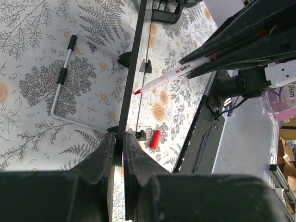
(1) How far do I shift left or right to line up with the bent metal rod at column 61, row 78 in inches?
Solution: 3.7 inches to the left, more or less.
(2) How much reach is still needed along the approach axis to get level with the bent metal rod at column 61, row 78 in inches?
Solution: Approx. 6.1 inches.
